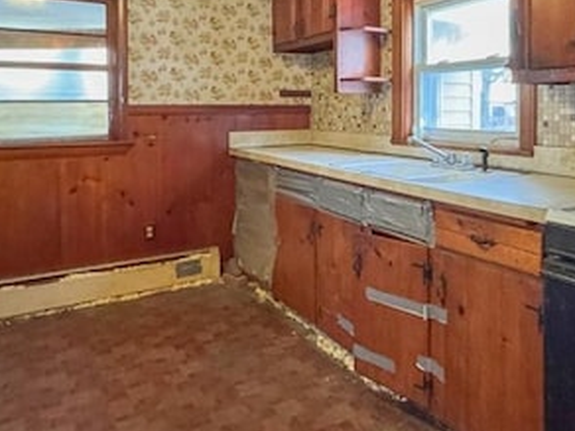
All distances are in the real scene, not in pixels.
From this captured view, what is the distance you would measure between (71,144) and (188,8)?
116 centimetres

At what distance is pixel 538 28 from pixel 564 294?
3.03ft

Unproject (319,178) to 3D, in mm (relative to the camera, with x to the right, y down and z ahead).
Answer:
(178, -199, 2658)

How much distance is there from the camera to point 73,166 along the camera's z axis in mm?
3590

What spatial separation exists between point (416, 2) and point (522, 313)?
6.25 feet

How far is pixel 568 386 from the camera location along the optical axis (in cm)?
143

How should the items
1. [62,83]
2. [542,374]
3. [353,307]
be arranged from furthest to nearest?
[62,83] > [353,307] > [542,374]

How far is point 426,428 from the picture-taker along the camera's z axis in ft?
7.03

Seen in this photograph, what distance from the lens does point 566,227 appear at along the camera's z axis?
1360 millimetres

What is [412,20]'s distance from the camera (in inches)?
112

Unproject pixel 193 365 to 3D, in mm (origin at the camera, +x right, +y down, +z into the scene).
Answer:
(-401, 665, 2788)

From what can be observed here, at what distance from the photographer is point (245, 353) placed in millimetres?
2862

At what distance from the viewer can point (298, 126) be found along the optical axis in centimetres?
410

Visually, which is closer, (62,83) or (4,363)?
(4,363)

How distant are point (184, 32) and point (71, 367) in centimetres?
213

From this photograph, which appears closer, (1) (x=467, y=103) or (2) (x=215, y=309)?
(1) (x=467, y=103)

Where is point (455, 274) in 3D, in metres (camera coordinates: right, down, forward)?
(0.59, 0.20, 1.84)

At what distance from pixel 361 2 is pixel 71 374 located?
94.8 inches

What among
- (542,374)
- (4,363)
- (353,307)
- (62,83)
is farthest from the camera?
(62,83)

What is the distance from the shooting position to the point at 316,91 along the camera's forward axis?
4.01 meters

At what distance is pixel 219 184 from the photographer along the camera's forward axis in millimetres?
3953

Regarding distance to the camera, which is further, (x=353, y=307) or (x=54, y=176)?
(x=54, y=176)

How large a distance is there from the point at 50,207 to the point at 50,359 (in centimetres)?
100
